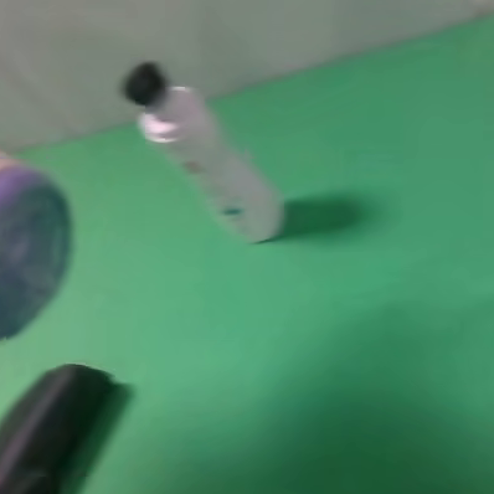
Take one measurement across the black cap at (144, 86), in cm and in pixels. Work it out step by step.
Real size ≈ 2.3 cm
Endpoints: (131, 100), (161, 71)
Size in pixels = √((161 - 131)² + (100 - 71)²) = 42 px
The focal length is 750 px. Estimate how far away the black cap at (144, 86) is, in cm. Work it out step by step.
Distance from the camera = focal length · real size / size in pixels = 750 · 2.3 / 42 = 41.1 cm
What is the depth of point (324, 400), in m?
0.46
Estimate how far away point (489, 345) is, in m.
0.43
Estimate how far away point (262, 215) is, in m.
0.54
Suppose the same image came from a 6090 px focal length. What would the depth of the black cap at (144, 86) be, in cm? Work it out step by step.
Distance from the camera = focal length · real size / size in pixels = 6090 · 2.3 / 42 = 333.5 cm
